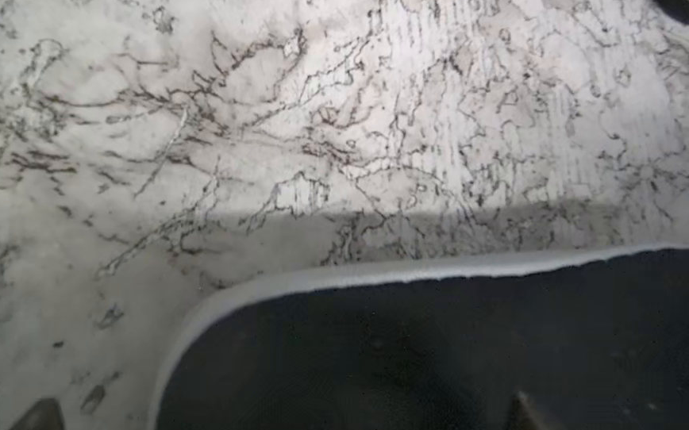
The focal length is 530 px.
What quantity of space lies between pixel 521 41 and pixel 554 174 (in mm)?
46

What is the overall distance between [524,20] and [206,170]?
0.132 m

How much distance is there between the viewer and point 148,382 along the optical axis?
126 millimetres

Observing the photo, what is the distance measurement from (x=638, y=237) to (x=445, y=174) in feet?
0.260

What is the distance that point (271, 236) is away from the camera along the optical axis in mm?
144

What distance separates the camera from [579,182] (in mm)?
198

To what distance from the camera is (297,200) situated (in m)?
0.149

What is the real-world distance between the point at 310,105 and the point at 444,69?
0.052m

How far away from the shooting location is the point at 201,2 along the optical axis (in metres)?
0.143

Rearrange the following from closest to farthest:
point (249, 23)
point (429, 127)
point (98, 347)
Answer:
point (98, 347) < point (249, 23) < point (429, 127)

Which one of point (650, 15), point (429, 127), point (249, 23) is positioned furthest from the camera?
point (650, 15)

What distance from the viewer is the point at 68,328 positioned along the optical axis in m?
0.119

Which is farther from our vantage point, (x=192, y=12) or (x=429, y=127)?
(x=429, y=127)

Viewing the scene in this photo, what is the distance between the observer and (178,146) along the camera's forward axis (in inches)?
5.33

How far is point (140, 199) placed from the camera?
129 mm

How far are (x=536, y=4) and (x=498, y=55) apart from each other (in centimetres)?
3.2

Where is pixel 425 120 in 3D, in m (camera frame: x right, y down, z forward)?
(0.025, -0.029, 0.173)

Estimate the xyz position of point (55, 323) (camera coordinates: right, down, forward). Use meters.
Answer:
(-0.066, 0.023, 0.118)

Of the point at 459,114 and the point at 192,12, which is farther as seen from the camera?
the point at 459,114

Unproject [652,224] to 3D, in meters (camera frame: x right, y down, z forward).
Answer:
(0.108, 0.001, 0.210)

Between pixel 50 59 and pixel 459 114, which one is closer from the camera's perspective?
pixel 50 59

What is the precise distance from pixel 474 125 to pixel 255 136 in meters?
0.076

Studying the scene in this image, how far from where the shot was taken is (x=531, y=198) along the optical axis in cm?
18.7
